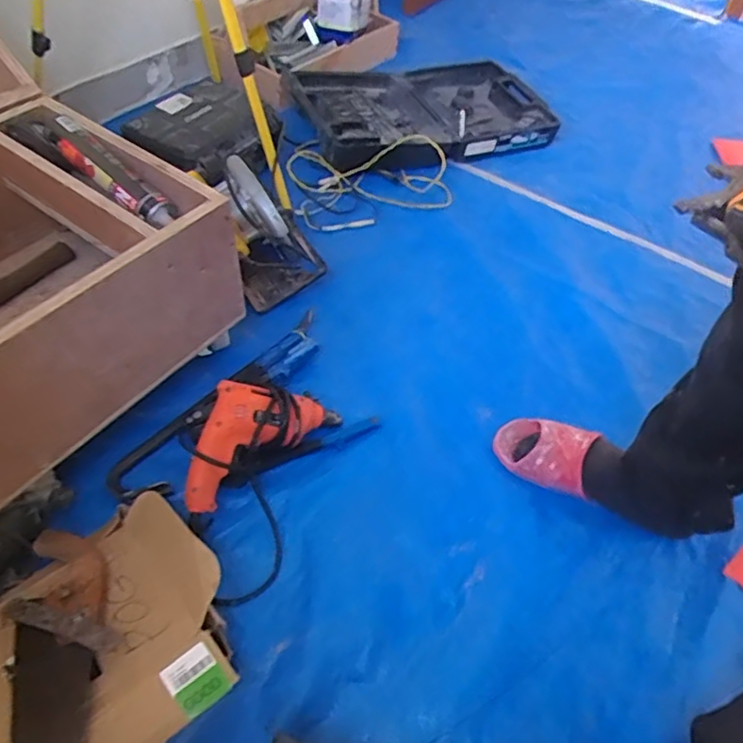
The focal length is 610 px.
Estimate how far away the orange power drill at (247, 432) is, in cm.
86.3
